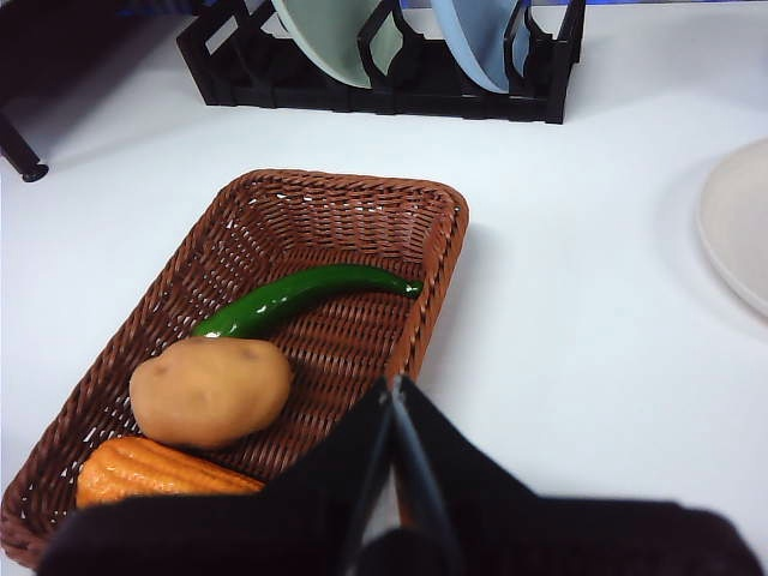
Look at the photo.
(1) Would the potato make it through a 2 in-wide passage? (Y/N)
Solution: N
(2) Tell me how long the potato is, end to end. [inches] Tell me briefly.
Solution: 3.6 in end to end.
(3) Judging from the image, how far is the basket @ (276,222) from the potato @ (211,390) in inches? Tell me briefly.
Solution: approx 7.0 in
